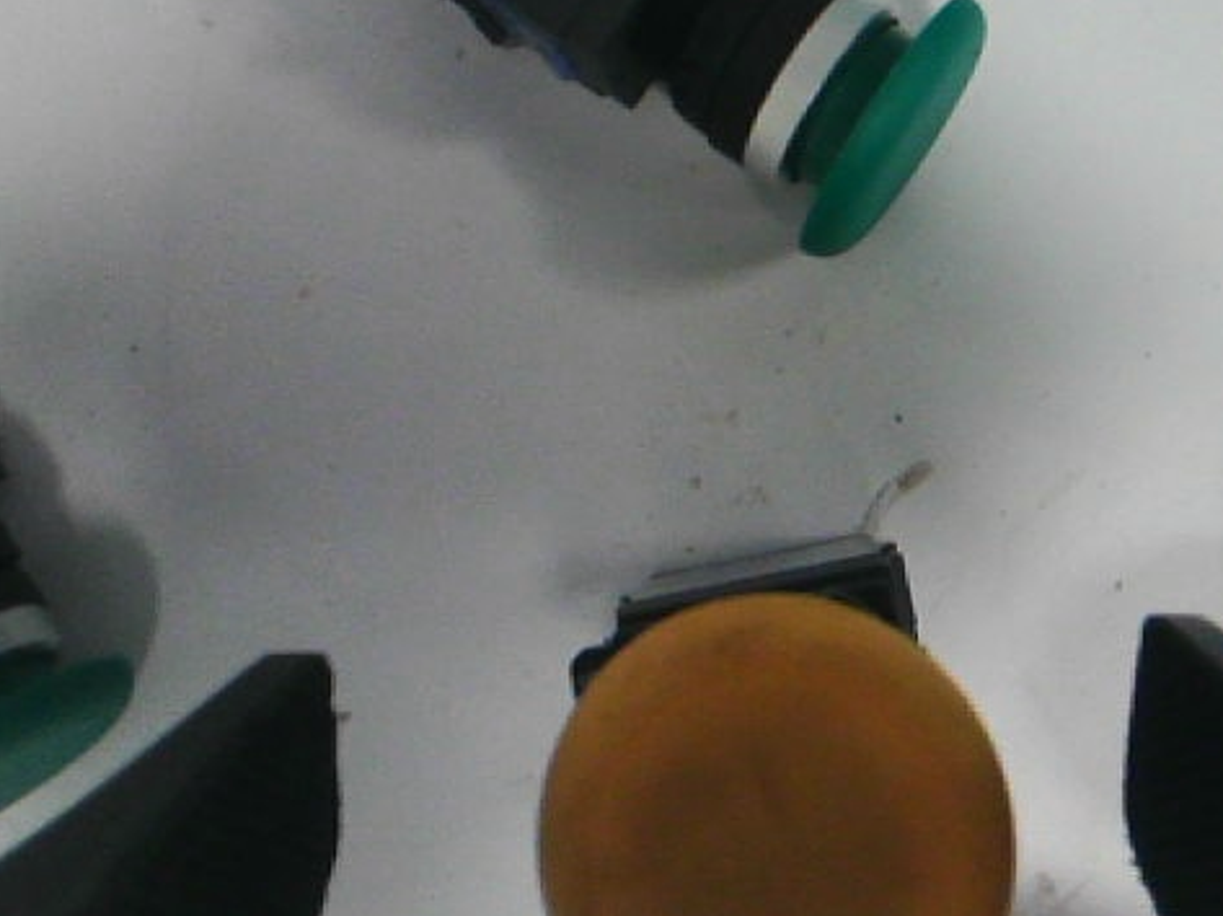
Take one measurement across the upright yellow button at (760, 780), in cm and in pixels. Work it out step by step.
Actual span: about 3.9 cm
Endpoints: (546, 780), (1007, 780)
Apparent span = 1007 - 546 = 461 px
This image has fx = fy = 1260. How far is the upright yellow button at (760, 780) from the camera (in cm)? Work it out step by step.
Depth = focal length * actual span / apparent span = 1260 * 3.9 / 461 = 10.7 cm
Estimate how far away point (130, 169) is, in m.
0.19
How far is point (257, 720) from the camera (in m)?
0.09
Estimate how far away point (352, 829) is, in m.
0.18
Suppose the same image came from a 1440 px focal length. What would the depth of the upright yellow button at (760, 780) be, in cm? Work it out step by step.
Depth = focal length * actual span / apparent span = 1440 * 3.9 / 461 = 12.2 cm
